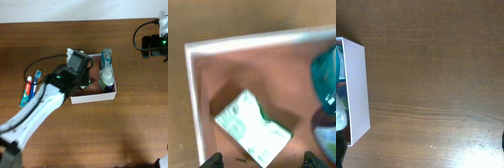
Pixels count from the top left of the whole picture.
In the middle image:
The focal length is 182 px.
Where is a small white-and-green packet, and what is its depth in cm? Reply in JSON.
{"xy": [252, 128], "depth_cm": 21.9}
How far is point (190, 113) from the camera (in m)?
0.244
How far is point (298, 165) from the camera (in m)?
0.247
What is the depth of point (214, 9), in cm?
28.2
